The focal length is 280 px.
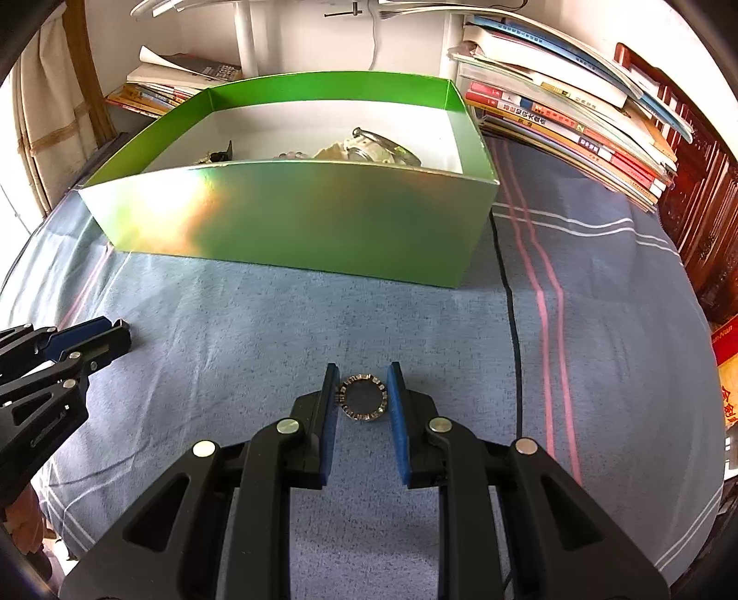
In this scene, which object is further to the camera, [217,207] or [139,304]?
[139,304]

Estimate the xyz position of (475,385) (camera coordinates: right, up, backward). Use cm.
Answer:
(5.4, -4.2, -12.8)

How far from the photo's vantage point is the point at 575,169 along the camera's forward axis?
0.796 feet

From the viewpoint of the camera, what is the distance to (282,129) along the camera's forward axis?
27.3cm

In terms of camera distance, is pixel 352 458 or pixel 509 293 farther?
pixel 509 293

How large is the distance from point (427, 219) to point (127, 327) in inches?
7.47

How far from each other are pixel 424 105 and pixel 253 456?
0.31 meters

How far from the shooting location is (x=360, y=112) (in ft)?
0.82

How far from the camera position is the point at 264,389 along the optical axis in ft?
0.42

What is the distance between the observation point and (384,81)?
219 mm

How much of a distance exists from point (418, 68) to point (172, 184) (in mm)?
489

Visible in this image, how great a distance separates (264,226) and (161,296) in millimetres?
94

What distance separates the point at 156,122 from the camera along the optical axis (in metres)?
0.17

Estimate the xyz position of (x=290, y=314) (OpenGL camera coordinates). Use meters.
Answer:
(-0.041, -0.008, -0.151)

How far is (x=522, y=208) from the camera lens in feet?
0.68

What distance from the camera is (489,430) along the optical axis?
11.5 cm

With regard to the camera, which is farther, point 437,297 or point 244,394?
point 437,297

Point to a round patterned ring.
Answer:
(363, 399)
